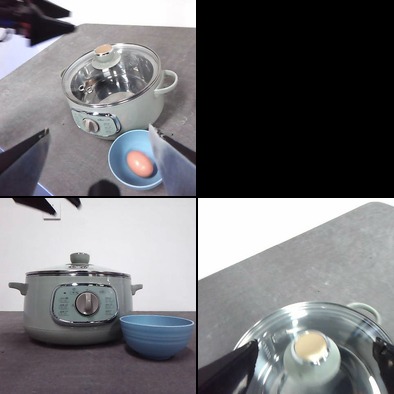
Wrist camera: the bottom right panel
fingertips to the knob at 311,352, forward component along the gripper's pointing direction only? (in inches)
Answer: 3.2in
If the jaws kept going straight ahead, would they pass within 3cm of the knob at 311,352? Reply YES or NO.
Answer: NO
